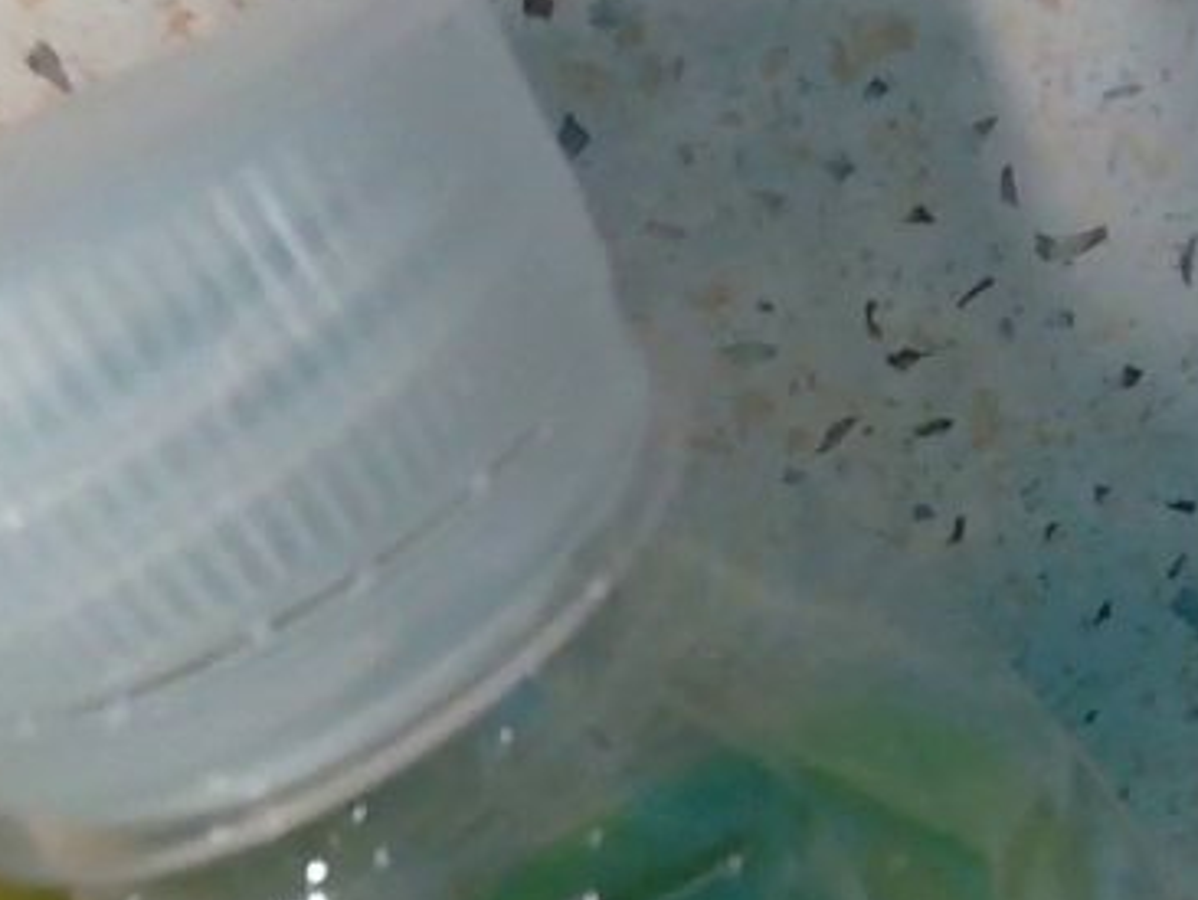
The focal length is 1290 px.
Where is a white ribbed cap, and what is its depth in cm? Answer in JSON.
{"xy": [158, 459], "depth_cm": 6.7}
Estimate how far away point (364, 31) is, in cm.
7.3
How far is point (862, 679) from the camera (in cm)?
9.6
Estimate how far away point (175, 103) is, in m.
0.071
